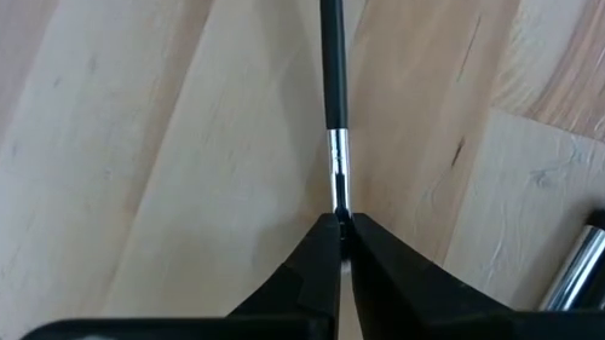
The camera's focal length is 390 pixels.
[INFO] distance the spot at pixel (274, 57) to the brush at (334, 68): 0.7 inches
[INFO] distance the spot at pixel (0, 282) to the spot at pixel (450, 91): 5.2 inches
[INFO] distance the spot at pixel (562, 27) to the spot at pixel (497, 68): 0.8 inches
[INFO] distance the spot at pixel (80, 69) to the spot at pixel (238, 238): 2.5 inches
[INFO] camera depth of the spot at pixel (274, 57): 4.2 inches
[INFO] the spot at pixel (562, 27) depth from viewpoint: 4.1 inches
